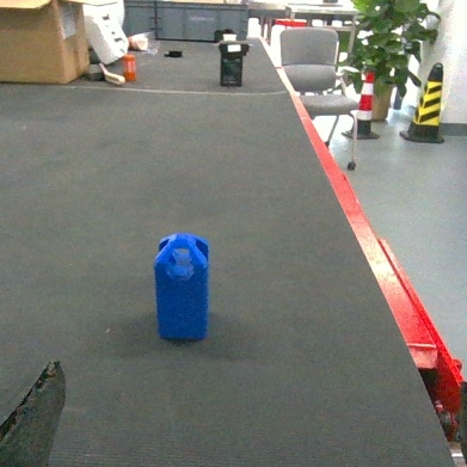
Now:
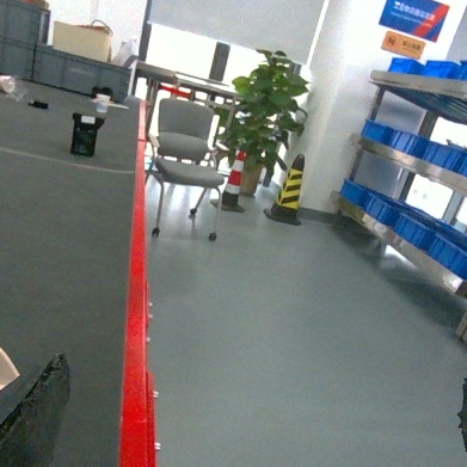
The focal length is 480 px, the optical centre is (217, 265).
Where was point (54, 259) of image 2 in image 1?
[250, 164]
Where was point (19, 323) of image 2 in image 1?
[246, 211]
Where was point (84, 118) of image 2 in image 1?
[230, 48]
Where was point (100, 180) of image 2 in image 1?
[259, 103]
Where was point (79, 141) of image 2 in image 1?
[227, 72]
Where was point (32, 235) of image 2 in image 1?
[222, 149]
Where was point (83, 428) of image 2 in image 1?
[342, 279]
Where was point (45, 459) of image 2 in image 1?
on the gripper
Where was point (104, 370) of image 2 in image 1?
[338, 240]
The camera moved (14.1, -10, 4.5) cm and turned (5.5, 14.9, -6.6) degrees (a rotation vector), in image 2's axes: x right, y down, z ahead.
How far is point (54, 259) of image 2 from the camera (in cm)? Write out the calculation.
In image 1: (250, 164)
Lens distortion: small
With the camera's turn undone = (250, 164) rotated by (-5.5, -14.9, 6.6) degrees = (133, 208)
Shift in x = 133 - 54 = 79 px
Pixels from centre = 133 - 217 = -84 px
Depth = (focal length × move right - pixels from centre × move ahead) / shift = (480 × 14.1 - (-84) × 4.5) / 79 = (6768 - (-378)) / 79 = 7146 / 79 = 90.5 cm
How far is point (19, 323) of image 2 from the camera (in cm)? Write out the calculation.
In image 1: (246, 211)
Lens distortion: small
With the camera's turn undone = (246, 211) rotated by (-5.5, -14.9, 6.6) degrees = (124, 253)
Shift in x = 124 - 19 = 105 px
Pixels from centre = 124 - 217 = -93 px
Depth = (focal length × move right - pixels from centre × move ahead) / shift = (480 × 14.1 - (-93) × 4.5) / 105 = (6768 - (-418.5)) / 105 = 7186.5 / 105 = 68.4 cm
